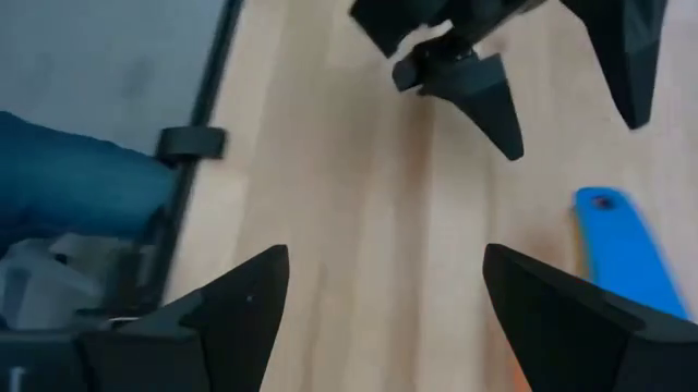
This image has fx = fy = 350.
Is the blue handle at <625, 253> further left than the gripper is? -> nope
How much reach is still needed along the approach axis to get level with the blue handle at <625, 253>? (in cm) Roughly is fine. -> 5
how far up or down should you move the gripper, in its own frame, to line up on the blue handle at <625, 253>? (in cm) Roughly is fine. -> down: 3
